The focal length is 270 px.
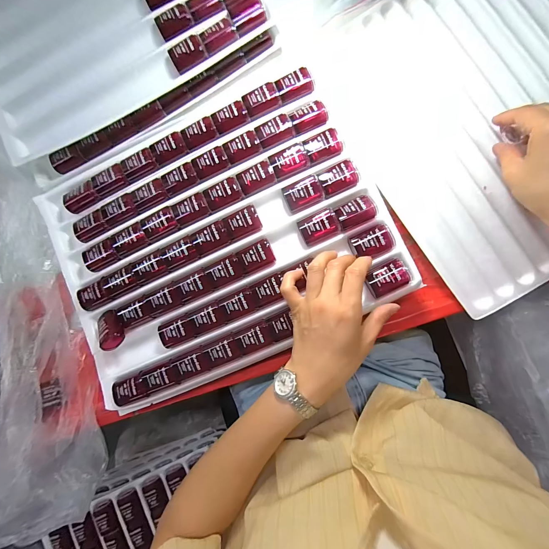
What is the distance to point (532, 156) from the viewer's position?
0.250m

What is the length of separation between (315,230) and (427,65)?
25.8cm

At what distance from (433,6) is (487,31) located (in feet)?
0.238

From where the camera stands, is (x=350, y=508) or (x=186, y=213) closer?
(x=350, y=508)

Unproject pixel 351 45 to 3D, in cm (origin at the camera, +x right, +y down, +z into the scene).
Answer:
(10.0, -29.7, 35.1)

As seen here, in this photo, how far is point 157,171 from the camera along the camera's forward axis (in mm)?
340

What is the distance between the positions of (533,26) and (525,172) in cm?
21.4

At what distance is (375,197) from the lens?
0.999ft

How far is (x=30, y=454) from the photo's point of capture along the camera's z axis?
0.327m

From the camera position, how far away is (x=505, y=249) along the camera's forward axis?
0.302 meters

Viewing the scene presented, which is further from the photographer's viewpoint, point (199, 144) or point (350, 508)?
point (199, 144)

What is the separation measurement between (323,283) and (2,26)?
1.887 feet

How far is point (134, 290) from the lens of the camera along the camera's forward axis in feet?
1.081

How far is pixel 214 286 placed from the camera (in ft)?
1.034

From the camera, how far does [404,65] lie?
0.340 metres

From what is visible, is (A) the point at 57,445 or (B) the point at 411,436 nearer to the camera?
(B) the point at 411,436

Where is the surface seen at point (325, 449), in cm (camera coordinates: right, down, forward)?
(4.8, 16.4, 25.0)

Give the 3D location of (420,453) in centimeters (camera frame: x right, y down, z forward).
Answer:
(13.6, 16.8, 24.7)

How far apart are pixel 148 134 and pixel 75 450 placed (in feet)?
1.443

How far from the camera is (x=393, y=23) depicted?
1.128ft

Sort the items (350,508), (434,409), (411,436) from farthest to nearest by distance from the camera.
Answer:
(434,409), (411,436), (350,508)

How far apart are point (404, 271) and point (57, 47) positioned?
602 mm

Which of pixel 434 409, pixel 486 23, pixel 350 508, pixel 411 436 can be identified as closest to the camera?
pixel 350 508
